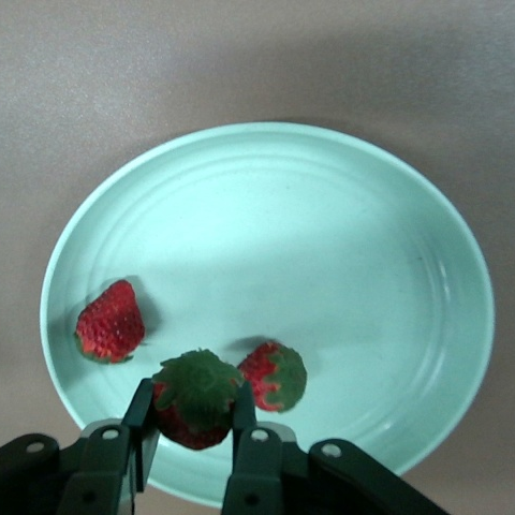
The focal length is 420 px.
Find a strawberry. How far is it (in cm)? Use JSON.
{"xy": [108, 332], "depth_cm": 18.2}
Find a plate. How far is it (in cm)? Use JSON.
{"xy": [293, 233], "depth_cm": 18.7}
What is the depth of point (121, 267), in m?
0.196
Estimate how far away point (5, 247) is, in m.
0.204
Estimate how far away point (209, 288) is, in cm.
20.0
